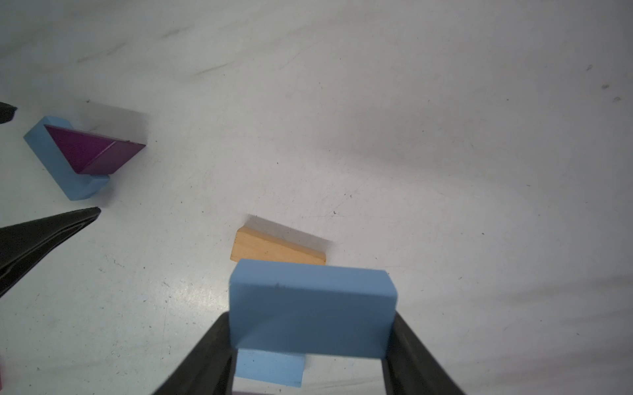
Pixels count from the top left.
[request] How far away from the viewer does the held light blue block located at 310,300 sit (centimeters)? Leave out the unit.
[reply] 7.9
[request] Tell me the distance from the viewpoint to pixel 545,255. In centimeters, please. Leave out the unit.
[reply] 18.3
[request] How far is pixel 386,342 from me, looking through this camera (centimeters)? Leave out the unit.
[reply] 8.5
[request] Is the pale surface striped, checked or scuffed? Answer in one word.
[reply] Scuffed
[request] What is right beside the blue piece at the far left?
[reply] a purple wedge
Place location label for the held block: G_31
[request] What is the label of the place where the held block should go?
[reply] The held block should go to G_31.
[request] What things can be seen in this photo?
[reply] There are light blue blocks, a purple wedge, an orange-tan block and black gripper fingers on a pale surface.
